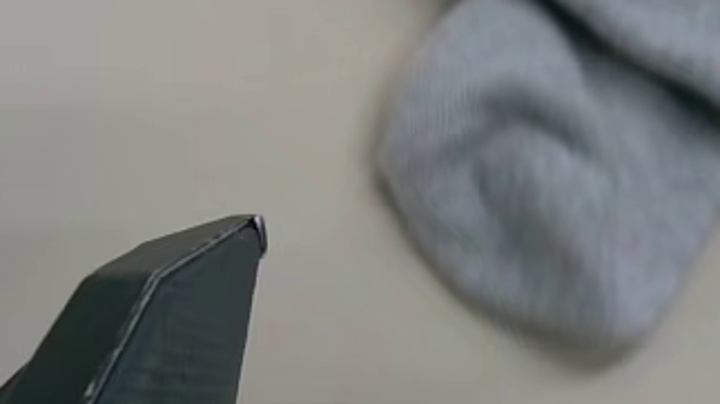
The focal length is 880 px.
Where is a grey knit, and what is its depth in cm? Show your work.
Location: (560, 181)
Endpoints: (405, 82), (688, 268)
Apparent size = sqrt((688 - 405)^2 + (268 - 82)^2) = 339 px
Actual size ≈ 6.9 cm
Depth = focal length * actual size / apparent size = 880 * 6.9 / 339 = 17.9 cm
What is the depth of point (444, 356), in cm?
15.5
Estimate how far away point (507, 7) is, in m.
0.204
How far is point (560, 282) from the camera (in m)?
0.166
